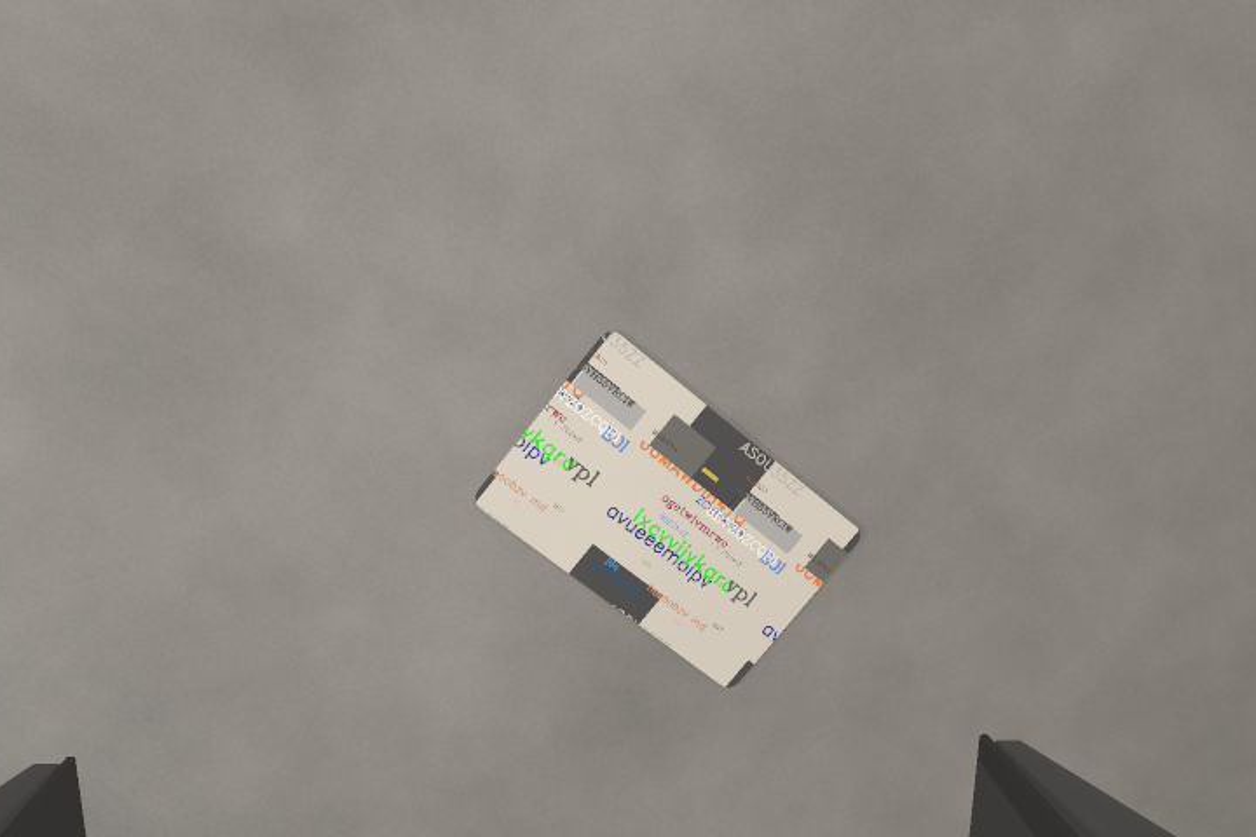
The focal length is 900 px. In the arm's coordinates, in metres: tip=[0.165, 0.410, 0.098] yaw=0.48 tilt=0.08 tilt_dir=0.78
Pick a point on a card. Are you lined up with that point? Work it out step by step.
Card: pixel (667, 511)
Spot straight below the gripper: (492, 511)
Offset right in the picture ≈ 0.044 m
Offset up in the picture ≈ -0.002 m
Picture right, in the arm's axes = (cos(yaw), sin(yaw)) = (cos(0.48), sin(0.48)) = (0.887, 0.462)
Picture up, in the arm's axes = (-sin(yaw), cos(yaw)) = (-0.462, 0.887)
Move = offset right * picture right + offset up * picture up = 0.044 * (0.887, 0.462) + (-0.002) * (-0.462, 0.887) = (0.040, 0.019) m
Goal = tip + move = (0.165, 0.410) + (0.040, 0.019) = (0.205, 0.429) m
Length of the move = sqrt(0.040^2 + 0.019^2) = 0.044 m
Lined up (within 0.02 m)? 0.044 >= 0.02, so no
